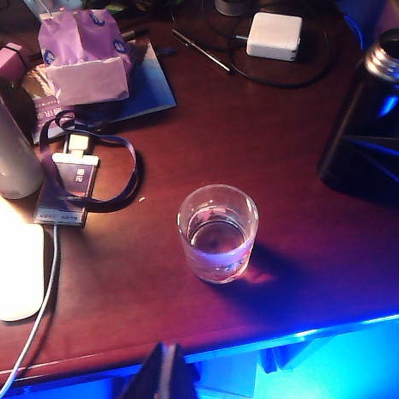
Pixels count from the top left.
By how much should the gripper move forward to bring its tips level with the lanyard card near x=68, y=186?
Looks like 380 mm.
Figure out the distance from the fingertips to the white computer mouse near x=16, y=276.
I'd put it at 406 mm.
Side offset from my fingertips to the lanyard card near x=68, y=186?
Around 172 mm to the left.
